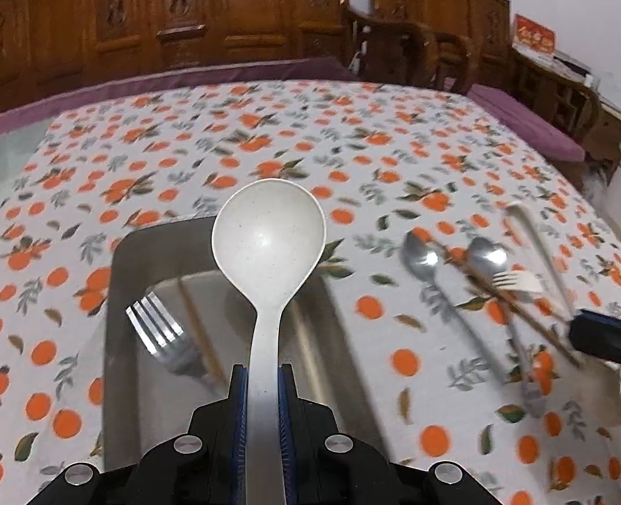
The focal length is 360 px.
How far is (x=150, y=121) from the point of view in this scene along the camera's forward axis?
0.456 metres

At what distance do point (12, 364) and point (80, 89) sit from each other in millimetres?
1148

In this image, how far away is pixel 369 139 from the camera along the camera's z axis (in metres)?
0.456

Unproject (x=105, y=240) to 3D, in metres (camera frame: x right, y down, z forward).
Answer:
(-0.179, -0.014, 0.275)

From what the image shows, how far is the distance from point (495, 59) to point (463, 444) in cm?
166.1

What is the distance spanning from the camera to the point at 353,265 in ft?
0.926

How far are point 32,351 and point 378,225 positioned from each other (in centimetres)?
30.8

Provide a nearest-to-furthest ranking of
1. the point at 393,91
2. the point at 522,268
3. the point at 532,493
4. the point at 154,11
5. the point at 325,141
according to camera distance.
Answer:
the point at 532,493
the point at 522,268
the point at 325,141
the point at 393,91
the point at 154,11

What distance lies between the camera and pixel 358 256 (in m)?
0.290

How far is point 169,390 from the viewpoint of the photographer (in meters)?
0.188

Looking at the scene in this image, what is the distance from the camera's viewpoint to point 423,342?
0.778 feet

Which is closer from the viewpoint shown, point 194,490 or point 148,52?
point 194,490

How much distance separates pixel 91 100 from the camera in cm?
84.1

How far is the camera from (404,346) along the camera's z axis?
0.233 meters

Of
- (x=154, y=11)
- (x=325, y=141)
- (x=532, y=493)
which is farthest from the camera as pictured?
(x=154, y=11)

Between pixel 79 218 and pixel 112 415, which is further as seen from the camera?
pixel 79 218

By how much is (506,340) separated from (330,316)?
0.156 meters

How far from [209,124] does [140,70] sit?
0.835 metres

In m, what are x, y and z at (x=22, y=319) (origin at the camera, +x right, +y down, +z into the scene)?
(-0.224, 0.048, 0.206)

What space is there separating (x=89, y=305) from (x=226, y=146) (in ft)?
0.826

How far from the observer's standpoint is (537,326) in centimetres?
25.8

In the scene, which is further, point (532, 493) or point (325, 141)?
point (325, 141)

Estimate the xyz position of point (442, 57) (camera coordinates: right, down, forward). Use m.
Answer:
(0.388, -0.554, 0.847)
